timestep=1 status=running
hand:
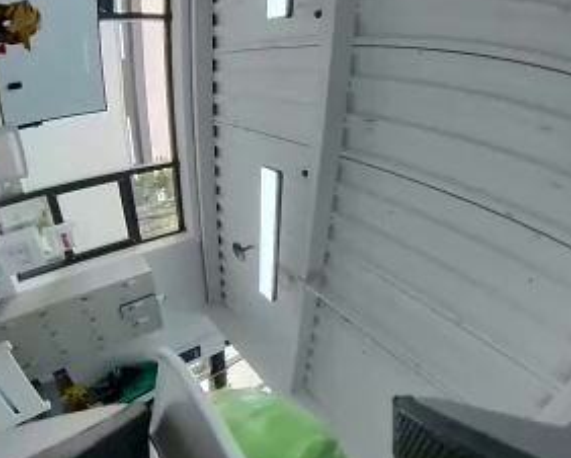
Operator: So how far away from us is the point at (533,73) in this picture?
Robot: 1.11 m.
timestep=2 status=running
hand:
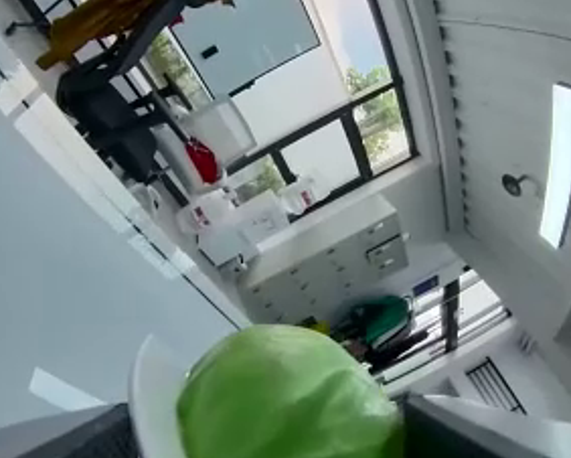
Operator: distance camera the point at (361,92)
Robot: 2.94 m.
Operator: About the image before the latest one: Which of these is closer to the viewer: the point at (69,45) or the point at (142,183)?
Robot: The point at (69,45).
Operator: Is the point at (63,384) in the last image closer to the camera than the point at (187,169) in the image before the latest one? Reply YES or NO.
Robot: YES.
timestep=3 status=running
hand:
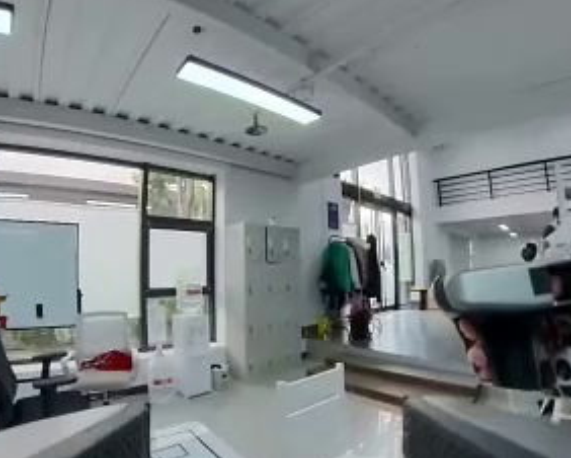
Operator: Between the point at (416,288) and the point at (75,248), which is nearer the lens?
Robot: The point at (75,248).
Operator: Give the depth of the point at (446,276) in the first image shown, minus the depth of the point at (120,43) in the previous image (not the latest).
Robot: 0.65 m.
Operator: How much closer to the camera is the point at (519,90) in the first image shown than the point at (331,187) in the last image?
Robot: 4.00 m.
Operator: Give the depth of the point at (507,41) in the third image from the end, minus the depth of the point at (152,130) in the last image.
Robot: -1.93 m.
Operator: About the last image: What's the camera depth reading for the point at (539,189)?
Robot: 6.02 m.
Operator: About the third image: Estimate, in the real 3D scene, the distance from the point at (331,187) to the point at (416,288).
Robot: 3.55 m.
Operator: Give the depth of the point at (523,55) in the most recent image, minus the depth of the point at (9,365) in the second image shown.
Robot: 1.85 m.
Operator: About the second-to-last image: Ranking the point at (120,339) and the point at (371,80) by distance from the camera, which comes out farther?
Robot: The point at (371,80).
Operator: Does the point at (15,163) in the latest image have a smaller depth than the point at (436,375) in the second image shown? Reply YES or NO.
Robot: YES.
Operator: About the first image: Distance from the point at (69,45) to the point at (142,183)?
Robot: 1.67 m.
